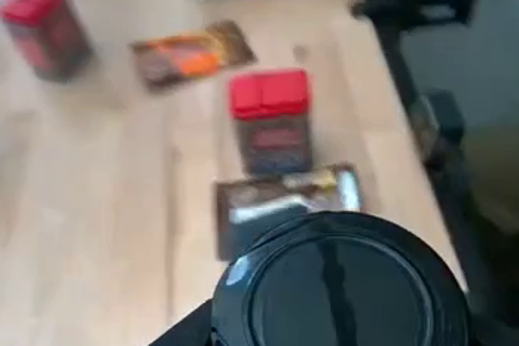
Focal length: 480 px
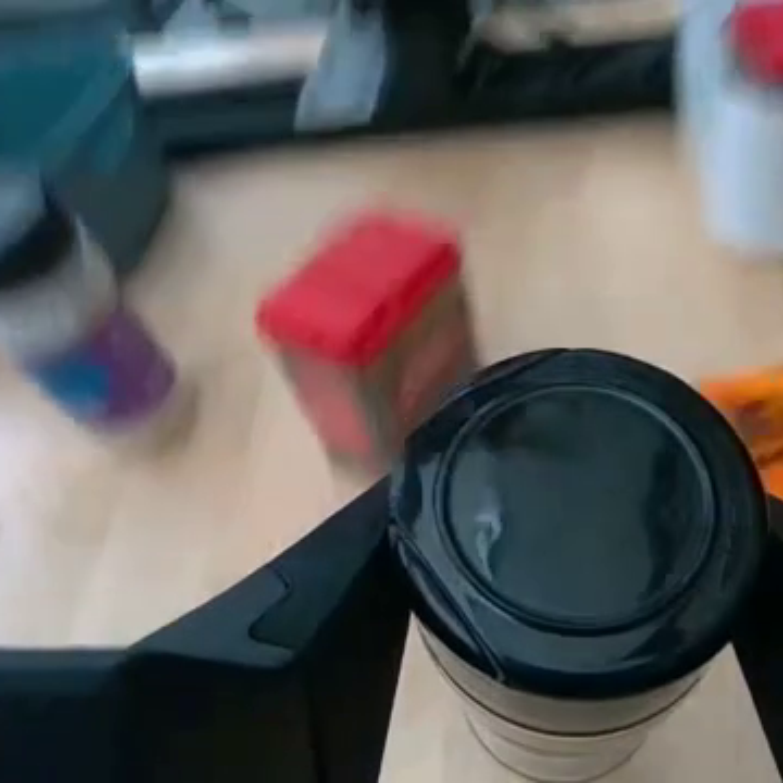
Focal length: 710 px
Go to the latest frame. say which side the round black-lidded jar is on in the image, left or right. Right
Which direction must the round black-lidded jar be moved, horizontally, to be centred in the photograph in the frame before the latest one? Left
